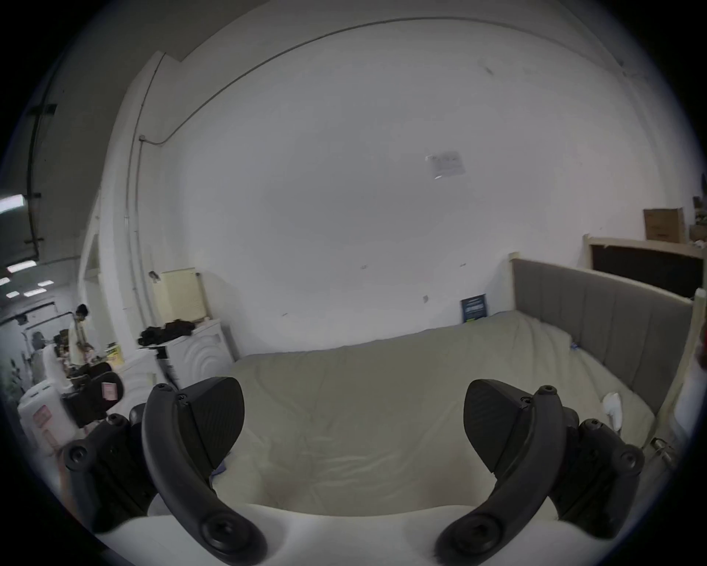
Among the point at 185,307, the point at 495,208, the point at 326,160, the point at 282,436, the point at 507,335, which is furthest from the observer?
the point at 185,307

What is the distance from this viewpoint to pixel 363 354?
1.137 meters

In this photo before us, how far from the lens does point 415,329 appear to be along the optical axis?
51.60 inches

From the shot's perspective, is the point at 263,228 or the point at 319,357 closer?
the point at 319,357

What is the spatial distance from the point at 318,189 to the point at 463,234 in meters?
0.972

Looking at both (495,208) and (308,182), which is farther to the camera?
(308,182)

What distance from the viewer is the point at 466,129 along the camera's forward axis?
3.300 ft

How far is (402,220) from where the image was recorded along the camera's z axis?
3.999ft

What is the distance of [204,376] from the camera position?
3.851ft

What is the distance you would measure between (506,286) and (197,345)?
7.173 feet

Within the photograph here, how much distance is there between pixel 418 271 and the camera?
125.2 centimetres

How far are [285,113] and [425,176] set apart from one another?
1180 millimetres

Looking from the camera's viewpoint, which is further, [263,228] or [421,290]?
[263,228]

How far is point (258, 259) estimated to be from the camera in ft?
4.788

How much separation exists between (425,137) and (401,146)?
0.575ft

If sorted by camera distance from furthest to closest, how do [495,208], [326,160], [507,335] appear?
[326,160]
[495,208]
[507,335]

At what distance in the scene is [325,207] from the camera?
4.257ft

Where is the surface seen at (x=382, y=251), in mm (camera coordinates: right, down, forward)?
(176, -197, 1276)

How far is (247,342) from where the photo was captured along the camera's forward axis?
1.615m

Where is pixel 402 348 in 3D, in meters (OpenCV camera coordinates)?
(0.267, 0.357, 1.084)

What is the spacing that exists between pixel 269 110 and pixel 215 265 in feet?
4.575

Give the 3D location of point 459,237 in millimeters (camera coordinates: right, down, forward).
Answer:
(654, -280, 1164)

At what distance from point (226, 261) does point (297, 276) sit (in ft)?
2.277
